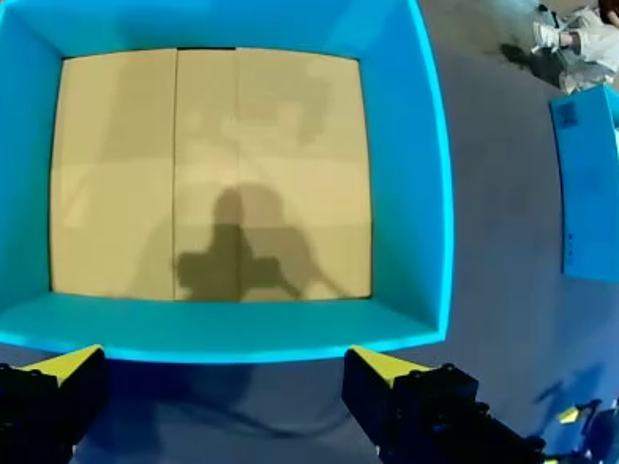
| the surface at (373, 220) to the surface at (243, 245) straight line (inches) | 5.7 |
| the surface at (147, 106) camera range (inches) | 12.0 |
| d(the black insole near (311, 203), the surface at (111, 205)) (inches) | Not in frame. |
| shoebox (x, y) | (10, 187) |
